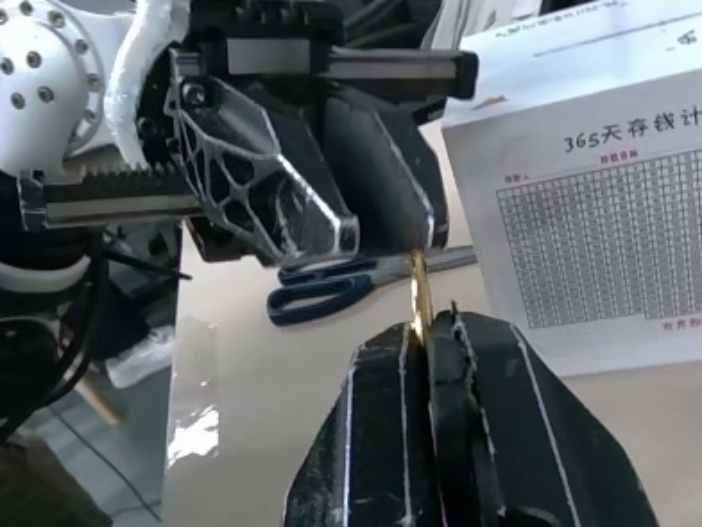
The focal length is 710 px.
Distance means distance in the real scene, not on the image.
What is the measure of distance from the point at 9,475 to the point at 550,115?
63.4 cm

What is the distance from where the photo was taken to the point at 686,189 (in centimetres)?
28.7

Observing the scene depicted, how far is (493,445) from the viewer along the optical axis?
6.5cm

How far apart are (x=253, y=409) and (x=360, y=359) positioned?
1.078 feet

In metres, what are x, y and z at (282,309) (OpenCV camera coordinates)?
(-0.046, 0.031, 0.471)

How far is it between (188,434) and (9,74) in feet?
0.704

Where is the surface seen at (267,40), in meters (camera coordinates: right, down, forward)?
(-0.019, -0.051, 0.165)

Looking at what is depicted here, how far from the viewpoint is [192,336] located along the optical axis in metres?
0.480

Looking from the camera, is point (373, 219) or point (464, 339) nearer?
point (464, 339)

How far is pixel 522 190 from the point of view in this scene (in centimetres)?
31.0

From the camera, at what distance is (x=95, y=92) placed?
0.257 metres

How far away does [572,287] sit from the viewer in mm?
324

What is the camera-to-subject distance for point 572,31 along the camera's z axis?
0.350m

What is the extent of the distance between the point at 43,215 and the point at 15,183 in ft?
0.377

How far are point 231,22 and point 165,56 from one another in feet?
0.067

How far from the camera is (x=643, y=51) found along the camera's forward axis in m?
0.298

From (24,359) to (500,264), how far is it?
0.226 meters

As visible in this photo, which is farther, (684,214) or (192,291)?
(192,291)

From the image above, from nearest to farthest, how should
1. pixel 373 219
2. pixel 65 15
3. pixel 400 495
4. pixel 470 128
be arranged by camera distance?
pixel 400 495 → pixel 373 219 → pixel 65 15 → pixel 470 128

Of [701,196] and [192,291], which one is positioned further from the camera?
[192,291]

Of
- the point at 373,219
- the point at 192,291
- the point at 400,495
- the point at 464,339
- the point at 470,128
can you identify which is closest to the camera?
the point at 400,495

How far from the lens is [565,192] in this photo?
30.4cm

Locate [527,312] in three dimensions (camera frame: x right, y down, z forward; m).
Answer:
(0.085, 0.024, 0.339)
